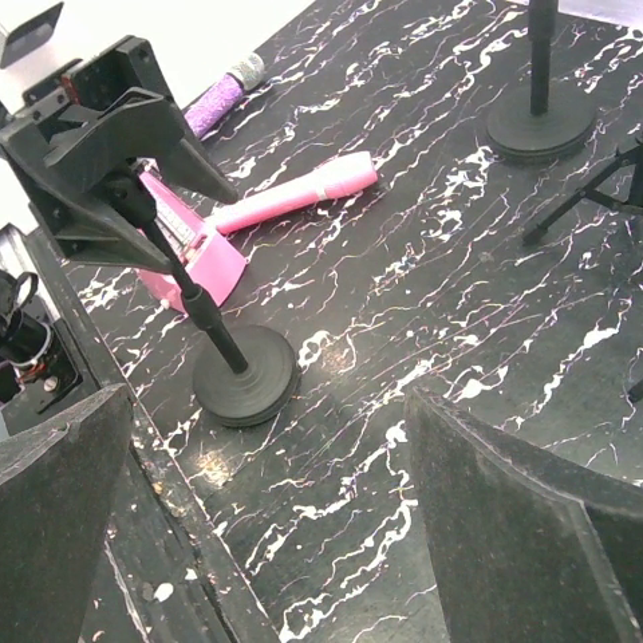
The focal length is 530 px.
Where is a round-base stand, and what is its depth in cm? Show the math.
Location: (239, 401)
Edges: (201, 405), (292, 348)
Size in pixels = sqrt((292 - 201)^2 + (405 - 348)^2) = 107 px
True size ≈ 10.8 cm
Distance from the camera = focal length * true size / size in pixels = 530 * 10.8 / 107 = 53.5 cm
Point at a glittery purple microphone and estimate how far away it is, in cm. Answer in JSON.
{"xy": [245, 77], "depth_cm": 79.5}
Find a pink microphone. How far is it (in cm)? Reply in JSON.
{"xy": [346, 174], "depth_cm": 59.6}
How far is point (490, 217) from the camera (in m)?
0.54
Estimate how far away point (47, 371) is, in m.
0.67
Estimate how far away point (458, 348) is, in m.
0.48
